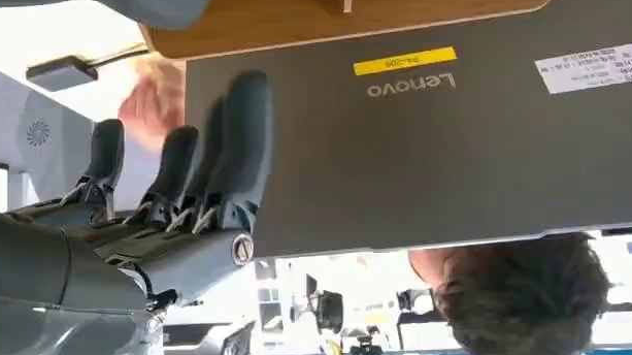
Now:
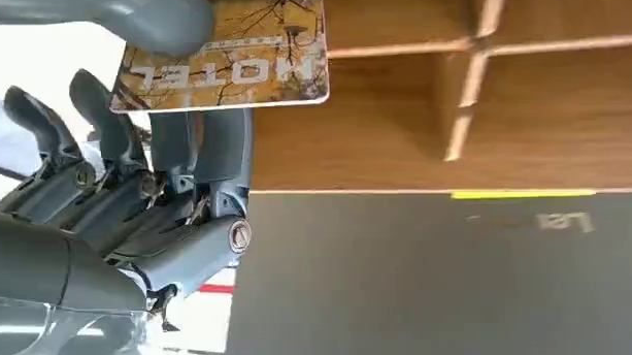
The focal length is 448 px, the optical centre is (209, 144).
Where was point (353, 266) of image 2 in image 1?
[283, 138]
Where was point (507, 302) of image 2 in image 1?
[400, 144]
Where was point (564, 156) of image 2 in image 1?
[423, 2]
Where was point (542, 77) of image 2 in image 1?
out of view
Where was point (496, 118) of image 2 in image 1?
out of view
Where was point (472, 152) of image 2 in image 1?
[362, 5]
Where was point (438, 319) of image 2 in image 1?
[351, 164]
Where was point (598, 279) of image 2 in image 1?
[460, 116]
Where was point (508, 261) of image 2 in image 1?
[400, 115]
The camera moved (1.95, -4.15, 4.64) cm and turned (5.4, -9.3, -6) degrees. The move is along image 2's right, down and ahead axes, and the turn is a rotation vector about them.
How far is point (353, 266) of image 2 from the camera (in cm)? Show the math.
Same point in image 1: (283, 138)
Lens distortion: small
Without the rotation = (283, 138) rotated by (-5.4, 9.3, 6) degrees = (359, 193)
Disparity in y = 193 - 266 = -73 px
Pixels from centre = 193 - 144 = 49 px
Depth = (focal length * move down - pixels from centre * move ahead) / disparity = (448 * (-4.15) - 49 * 4.64) / (-73) = (-1859.2 - 227.36) / (-73) = -2086.56 / (-73) = 28.6 cm
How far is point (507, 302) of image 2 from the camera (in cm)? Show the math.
Same point in image 1: (400, 144)
Lens distortion: small
Without the rotation = (400, 144) rotated by (-5.4, 9.3, 6) degrees = (491, 214)
Disparity in y = 214 - 302 = -88 px
Pixels from centre = 214 - 144 = 70 px
Depth = (focal length * move down - pixels from centre * move ahead) / disparity = (448 * (-4.15) - 70 * 4.64) / (-88) = (-1859.2 - 324.8) / (-88) = -2184 / (-88) = 24.8 cm
